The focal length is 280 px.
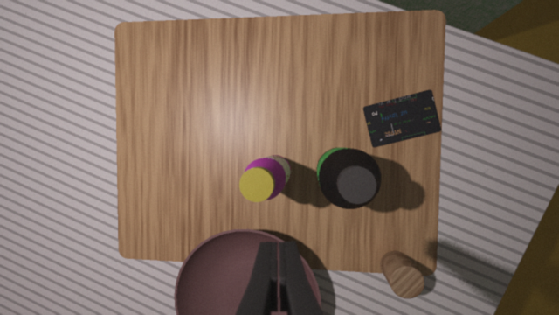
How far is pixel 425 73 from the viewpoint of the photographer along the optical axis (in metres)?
0.350

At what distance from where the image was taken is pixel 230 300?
0.387m

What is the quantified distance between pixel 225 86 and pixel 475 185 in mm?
343

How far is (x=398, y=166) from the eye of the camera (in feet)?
1.175

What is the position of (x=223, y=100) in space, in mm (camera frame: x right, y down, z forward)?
(-76, -77, 379)

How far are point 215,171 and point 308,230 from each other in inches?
5.88

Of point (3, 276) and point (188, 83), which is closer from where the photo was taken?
point (188, 83)

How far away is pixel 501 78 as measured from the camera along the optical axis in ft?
1.119

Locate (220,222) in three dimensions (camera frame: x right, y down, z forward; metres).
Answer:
(-0.081, 0.090, 0.387)

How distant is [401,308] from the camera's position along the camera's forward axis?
0.366 meters

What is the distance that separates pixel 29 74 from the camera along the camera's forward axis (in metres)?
0.409

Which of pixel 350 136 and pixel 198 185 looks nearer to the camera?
pixel 350 136

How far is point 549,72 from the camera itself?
0.335 meters

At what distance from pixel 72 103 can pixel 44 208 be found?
0.530ft

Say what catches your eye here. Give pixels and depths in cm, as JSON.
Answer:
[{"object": "bowl", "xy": [224, 273], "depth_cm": 38.5}, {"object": "bottle", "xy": [263, 179], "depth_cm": 24.3}, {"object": "cylinder", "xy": [402, 275], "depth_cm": 31.6}, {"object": "card", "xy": [402, 118], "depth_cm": 35.4}]

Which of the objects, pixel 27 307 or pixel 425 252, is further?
pixel 27 307

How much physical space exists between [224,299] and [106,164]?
0.825ft

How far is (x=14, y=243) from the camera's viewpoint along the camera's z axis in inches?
16.70
